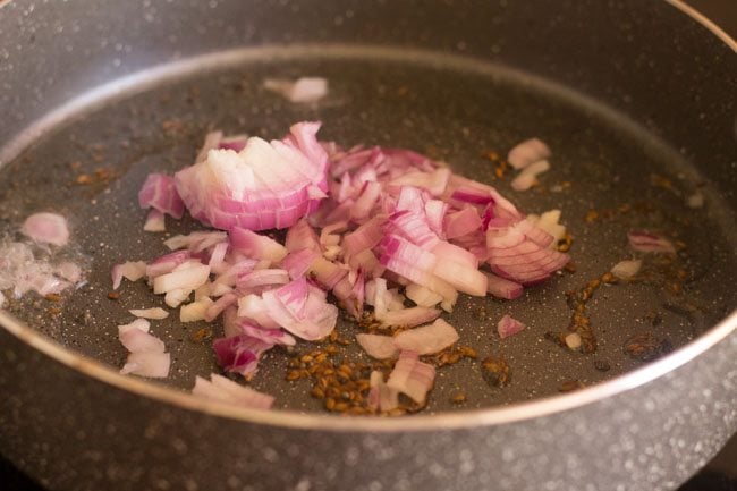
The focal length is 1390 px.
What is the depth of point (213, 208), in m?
0.412
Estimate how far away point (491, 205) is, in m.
0.418
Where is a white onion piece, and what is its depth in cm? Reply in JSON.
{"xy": [230, 392], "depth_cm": 36.7}
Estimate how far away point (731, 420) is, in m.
0.351
